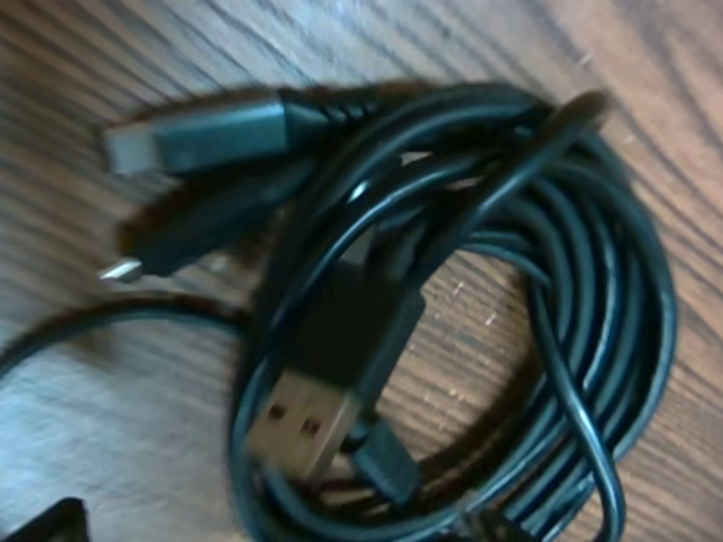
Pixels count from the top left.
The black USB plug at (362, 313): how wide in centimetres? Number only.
1.9
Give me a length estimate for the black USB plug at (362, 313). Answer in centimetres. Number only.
3.8
